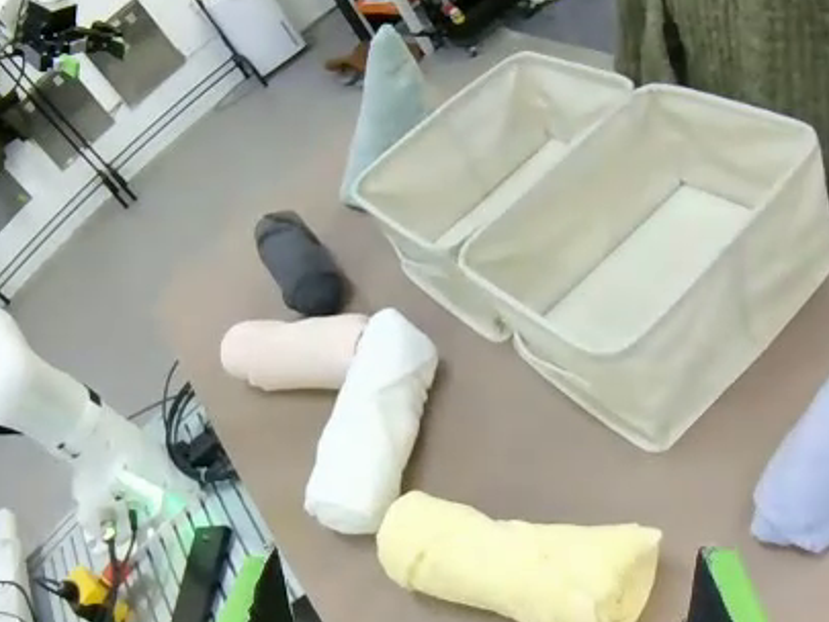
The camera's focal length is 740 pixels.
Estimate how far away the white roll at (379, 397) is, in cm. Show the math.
Real size: about 22.0 cm
Opposite edges: (340, 530), (403, 318)
Apparent size = sqrt((403 - 340)^2 + (530 - 318)^2) = 221 px
Depth = focal length * real size / apparent size = 740 * 22.0 / 221 = 73.7 cm
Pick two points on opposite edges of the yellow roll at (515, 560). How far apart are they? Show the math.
Real size: about 7.3 cm
Opposite edges: (507, 617), (521, 522)
Apparent size = sqrt((521 - 507)^2 + (617 - 522)^2) = 96 px
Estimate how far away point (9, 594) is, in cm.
100.9
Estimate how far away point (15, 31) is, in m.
0.841
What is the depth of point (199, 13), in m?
3.770
